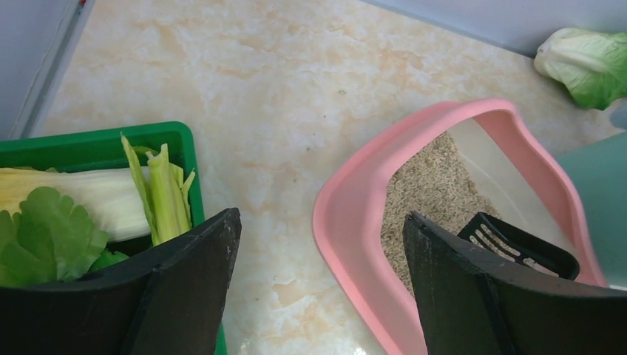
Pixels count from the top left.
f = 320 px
The range from the camera to the black slotted scoop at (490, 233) is 38 cm.
The arm's lateral step to align the jaws with the black slotted scoop is 20 cm to the right.
